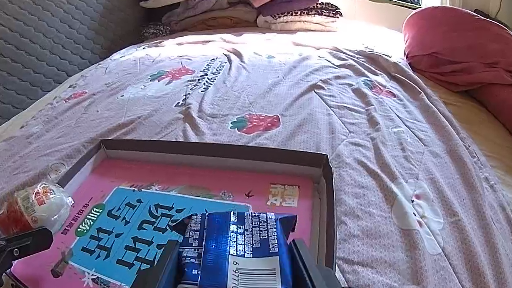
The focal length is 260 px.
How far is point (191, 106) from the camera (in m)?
0.409
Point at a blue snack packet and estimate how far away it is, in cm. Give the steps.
Position in the image: (235, 270)
Edges: (179, 268), (291, 268)
Size in pixels = 291 - 179 = 112 px
Physical size ~ 4.6 cm
Depth = focal length * physical size / size in pixels = 260 * 4.6 / 112 = 10.7 cm
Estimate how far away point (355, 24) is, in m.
1.122
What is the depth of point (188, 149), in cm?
29.8
